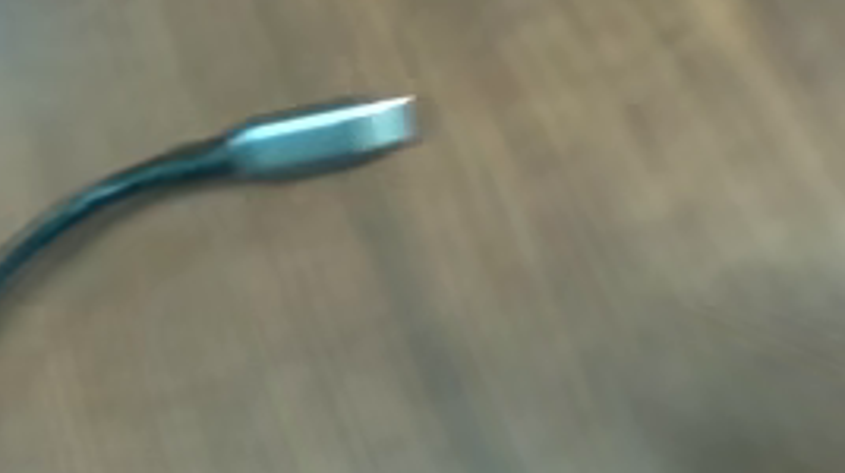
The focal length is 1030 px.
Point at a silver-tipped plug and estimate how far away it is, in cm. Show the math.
Location: (316, 140)
Edge pixels: (230, 157), (413, 120)
Span in pixels = √((413 − 230)² + (157 − 120)²) = 187 px
True span ≈ 3.5 cm
Depth = focal length × true span ÷ span in pixels = 1030 × 3.5 ÷ 187 = 19.3 cm
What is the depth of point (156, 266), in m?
0.19
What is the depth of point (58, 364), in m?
0.19
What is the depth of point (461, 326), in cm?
16.6
